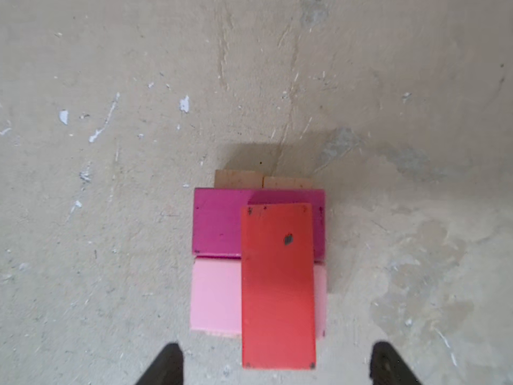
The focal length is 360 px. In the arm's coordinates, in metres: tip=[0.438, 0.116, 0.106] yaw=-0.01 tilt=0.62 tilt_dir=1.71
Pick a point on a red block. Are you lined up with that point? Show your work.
Red block: pixel (277, 285)
Where the gripper would land if lowered straight down: (284, 314)
Gap right in the picture ≈ -0.003 m
Gap up in the picture ≈ 0.010 m
Picture right, in the arm's axes = (cos(yaw), sin(yaw)) = (cos(-0.01), sin(-0.01)) = (1.000, -0.010)
Picture up, in the arm's axes = (-sin(yaw), cos(yaw)) = (0.010, 1.000)
Move = gap right × picture right + gap up × picture up = -0.003 × (1.000, -0.010) + 0.010 × (0.010, 1.000) = (-0.003, 0.010) m
Target = tip + move = (0.438, 0.116) + (-0.003, 0.010) = (0.435, 0.126) m
Length of the move = √((-0.003)² + 0.010²) = 0.010 m
Lined up (within 0.02 m)? 0.010 < 0.02, so yes
